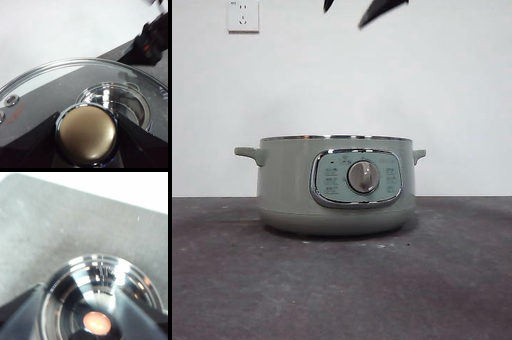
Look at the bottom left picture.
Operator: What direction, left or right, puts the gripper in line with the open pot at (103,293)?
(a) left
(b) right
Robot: b
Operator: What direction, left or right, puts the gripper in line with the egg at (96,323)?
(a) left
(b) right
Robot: b
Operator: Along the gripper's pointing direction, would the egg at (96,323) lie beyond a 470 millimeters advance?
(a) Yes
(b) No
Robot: b
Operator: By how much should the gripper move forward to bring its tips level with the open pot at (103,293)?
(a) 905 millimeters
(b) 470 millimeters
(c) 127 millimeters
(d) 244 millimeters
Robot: d
